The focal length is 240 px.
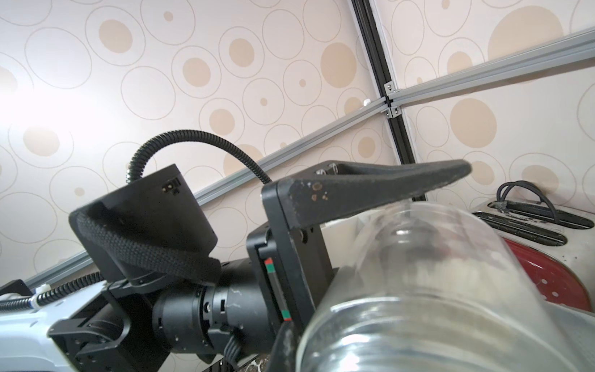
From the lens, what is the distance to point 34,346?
186mm

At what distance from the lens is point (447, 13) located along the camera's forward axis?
45.6cm

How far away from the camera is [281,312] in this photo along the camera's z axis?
119 mm

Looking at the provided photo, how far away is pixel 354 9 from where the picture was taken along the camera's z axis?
0.64 m

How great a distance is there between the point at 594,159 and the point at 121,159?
0.87 metres

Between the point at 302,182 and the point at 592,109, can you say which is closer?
the point at 302,182

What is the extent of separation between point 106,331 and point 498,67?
576 millimetres

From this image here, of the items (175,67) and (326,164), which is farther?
(175,67)

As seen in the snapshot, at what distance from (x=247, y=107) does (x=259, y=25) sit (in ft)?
0.59

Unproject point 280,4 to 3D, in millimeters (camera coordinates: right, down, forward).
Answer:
(-40, -407, 605)

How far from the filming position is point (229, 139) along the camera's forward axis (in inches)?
24.33

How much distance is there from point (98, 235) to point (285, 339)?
0.12 m

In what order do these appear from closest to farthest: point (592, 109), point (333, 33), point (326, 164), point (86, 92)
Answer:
1. point (326, 164)
2. point (592, 109)
3. point (86, 92)
4. point (333, 33)

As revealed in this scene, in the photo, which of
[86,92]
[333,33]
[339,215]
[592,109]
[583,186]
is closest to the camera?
[339,215]

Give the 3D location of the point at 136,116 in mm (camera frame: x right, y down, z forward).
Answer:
(-353, -142, 564)

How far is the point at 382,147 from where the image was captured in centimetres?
72.7

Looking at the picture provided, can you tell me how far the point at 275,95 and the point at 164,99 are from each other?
10.03 inches

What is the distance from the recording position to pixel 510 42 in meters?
0.38

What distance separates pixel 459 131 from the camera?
54.3cm

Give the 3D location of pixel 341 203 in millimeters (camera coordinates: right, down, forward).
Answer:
(19, 7, 102)

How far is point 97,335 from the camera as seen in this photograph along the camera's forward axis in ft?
0.53

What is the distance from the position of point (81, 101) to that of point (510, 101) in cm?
83.8
